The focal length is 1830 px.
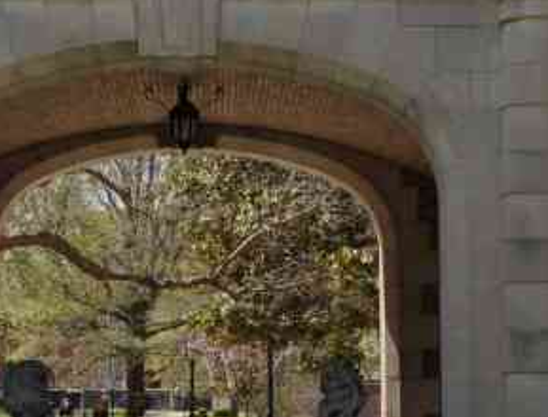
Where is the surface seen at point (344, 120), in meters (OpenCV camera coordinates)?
(0.77, -0.96, 20.04)

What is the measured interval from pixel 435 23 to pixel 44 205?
2093 cm

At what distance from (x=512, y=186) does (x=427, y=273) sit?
6842 mm

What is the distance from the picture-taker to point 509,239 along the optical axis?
15.4 m

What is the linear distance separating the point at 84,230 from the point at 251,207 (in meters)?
6.59

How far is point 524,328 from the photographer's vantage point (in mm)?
15262

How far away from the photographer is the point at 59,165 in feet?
73.7

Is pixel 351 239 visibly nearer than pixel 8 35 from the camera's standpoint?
No

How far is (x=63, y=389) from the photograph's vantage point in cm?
6206

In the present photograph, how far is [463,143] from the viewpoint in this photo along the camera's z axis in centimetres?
1584

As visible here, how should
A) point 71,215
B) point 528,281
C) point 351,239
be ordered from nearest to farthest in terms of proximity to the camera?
point 528,281 → point 351,239 → point 71,215

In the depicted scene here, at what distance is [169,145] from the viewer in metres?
22.4

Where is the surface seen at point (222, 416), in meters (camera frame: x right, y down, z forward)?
(-1.68, 6.77, 60.15)

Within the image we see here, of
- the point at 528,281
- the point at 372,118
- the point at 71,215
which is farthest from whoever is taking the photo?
the point at 71,215

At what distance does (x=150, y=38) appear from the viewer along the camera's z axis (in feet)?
51.9

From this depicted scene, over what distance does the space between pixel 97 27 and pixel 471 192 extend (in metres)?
3.52

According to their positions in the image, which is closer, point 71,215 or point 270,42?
point 270,42

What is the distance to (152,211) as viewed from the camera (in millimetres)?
35632

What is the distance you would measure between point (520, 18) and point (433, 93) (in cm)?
101

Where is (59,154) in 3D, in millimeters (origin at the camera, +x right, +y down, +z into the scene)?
(-2603, -654, 22187)

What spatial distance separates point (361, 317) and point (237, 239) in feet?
8.35

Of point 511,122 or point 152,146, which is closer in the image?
point 511,122

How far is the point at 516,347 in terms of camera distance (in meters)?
15.3
